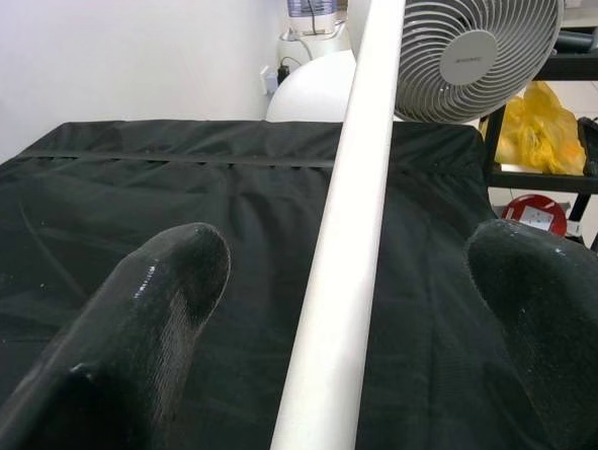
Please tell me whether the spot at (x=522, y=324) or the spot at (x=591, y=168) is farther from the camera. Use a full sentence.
From the camera's viewpoint, the farther of the spot at (x=522, y=324) and the spot at (x=591, y=168) is the spot at (x=591, y=168).

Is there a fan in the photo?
Yes, a fan is visible near the top right.

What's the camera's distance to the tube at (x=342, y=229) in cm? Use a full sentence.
Measured from the camera, the tube at (x=342, y=229) is 23.4 centimeters away.

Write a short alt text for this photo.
A long white pole extends over a black fabric-covered surface between two dark gripper fingers.

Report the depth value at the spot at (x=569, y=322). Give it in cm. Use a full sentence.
The z-distance from the camera to the spot at (x=569, y=322) is 6.6 centimeters.

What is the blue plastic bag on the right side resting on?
The bag is yellow, not blue; it's on a shelf.

